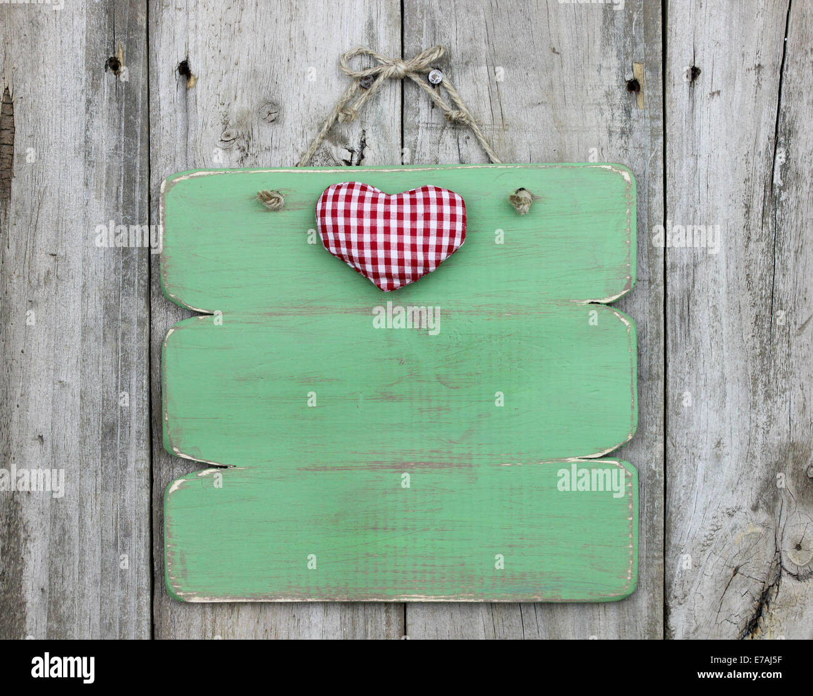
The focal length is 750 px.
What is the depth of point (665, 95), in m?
0.443
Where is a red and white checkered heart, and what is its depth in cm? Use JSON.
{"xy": [391, 230], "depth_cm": 41.0}
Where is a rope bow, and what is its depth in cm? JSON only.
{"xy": [394, 73], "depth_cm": 43.7}
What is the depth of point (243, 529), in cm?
43.6
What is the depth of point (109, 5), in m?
0.450
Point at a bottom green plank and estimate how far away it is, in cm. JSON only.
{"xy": [406, 534], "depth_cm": 43.4}
